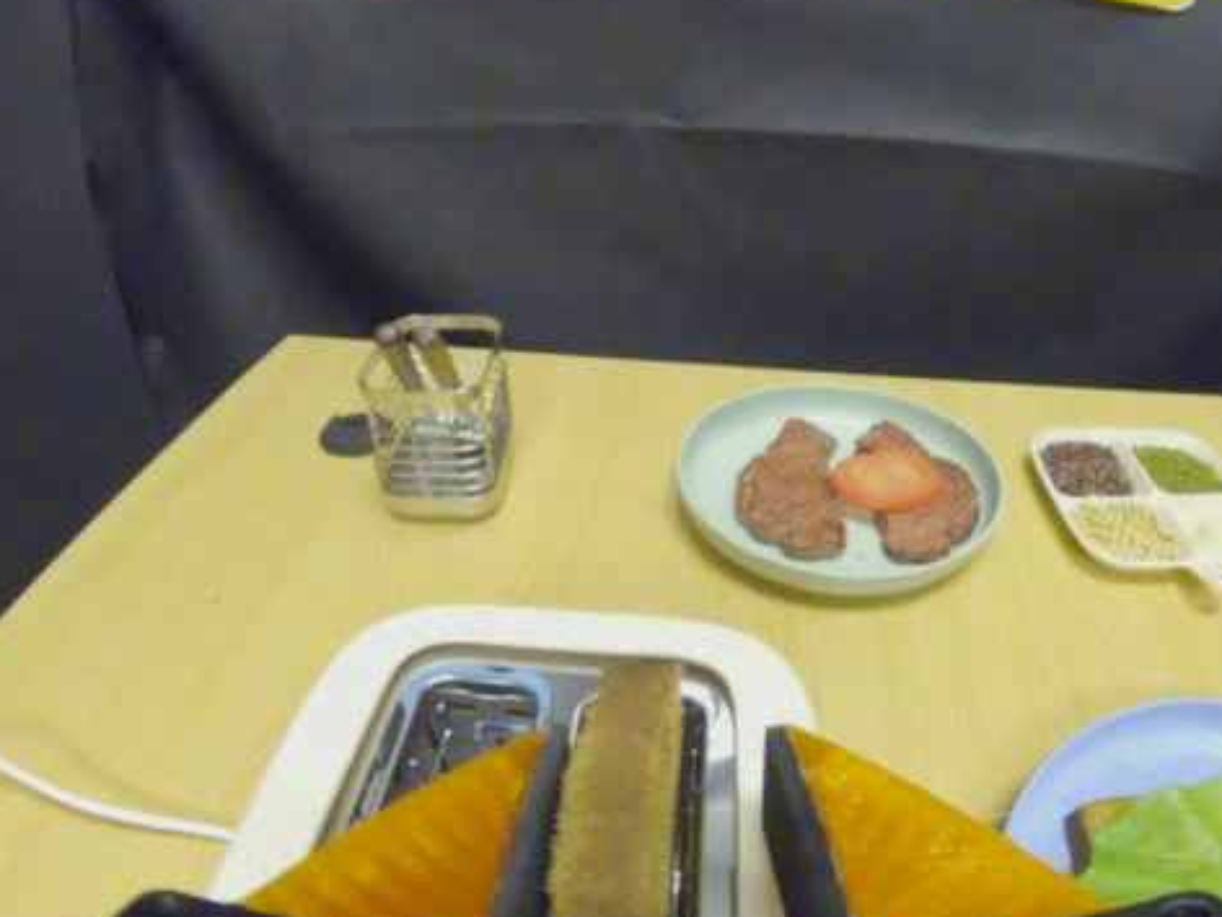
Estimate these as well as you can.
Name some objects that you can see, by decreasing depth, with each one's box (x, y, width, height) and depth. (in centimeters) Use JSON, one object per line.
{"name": "tomato slice", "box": [828, 448, 114, 65], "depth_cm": 49.4}
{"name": "brown meat patty", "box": [735, 417, 112, 145], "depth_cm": 48.7}
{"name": "brown meat patty", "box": [857, 422, 124, 143], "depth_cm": 45.6}
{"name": "metal wire basket", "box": [360, 313, 153, 205], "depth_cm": 43.0}

